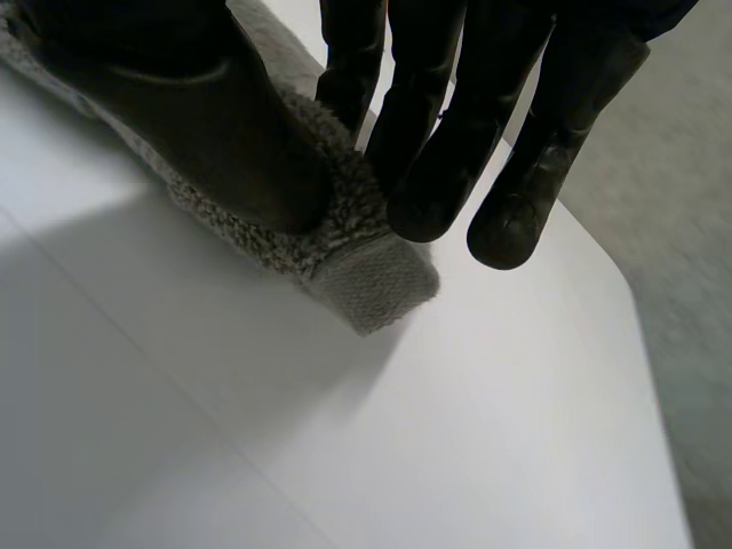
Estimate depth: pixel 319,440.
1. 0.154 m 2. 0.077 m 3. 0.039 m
1
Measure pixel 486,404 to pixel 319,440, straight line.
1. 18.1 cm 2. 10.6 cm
2
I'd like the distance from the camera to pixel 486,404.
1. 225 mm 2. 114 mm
1
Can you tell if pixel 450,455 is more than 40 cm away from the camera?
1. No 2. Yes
1
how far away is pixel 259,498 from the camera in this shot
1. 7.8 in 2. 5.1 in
2
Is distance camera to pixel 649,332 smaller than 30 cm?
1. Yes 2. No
2
